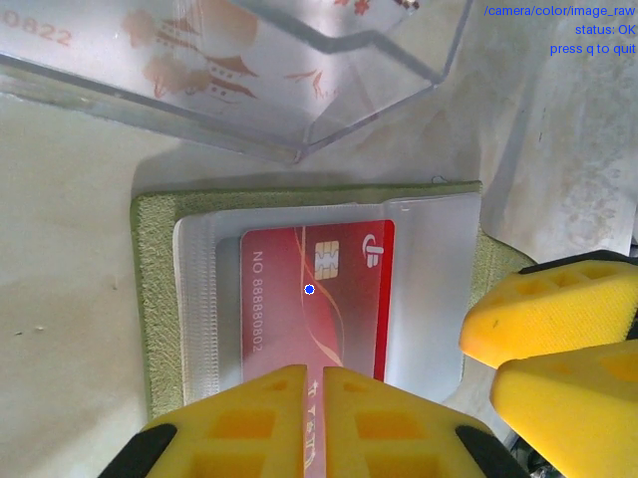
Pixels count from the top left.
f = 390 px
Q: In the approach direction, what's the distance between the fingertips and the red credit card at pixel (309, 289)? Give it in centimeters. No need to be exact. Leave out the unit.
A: 2
